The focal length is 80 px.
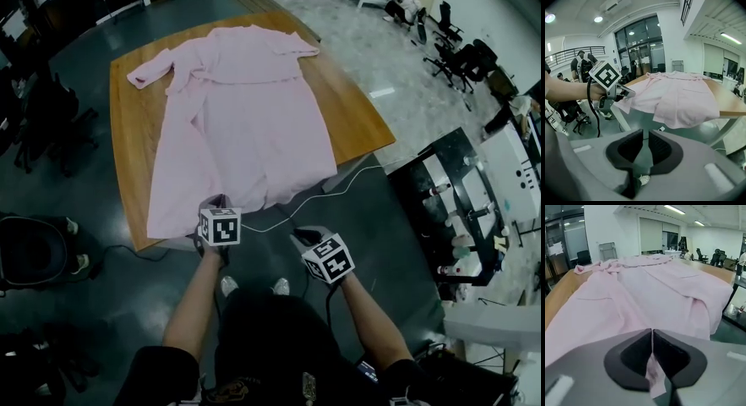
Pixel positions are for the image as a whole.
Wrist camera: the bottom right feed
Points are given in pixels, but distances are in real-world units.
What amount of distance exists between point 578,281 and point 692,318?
531mm

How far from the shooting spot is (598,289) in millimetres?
263

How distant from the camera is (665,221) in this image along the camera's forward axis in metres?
3.333

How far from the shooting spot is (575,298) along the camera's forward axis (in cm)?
22.3

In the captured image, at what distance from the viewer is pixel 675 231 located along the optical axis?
4.160 m

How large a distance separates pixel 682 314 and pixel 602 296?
218 millimetres

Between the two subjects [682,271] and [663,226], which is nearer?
[682,271]

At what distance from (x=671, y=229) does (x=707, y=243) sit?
2.725 metres

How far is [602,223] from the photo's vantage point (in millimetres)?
2139

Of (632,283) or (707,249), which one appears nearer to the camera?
(632,283)

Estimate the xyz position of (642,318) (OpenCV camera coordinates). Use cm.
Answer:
(-0.6, 2.6, 17.0)

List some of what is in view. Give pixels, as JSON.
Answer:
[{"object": "pink cloth", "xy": [654, 370]}]

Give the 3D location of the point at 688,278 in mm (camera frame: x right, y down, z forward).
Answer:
(167, -100, 287)

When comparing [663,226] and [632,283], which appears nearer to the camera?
[632,283]

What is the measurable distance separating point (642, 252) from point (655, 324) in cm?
481.8

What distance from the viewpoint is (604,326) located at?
157 millimetres

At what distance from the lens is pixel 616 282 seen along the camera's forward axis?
0.963 feet

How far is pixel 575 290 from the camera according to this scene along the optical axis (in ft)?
0.949
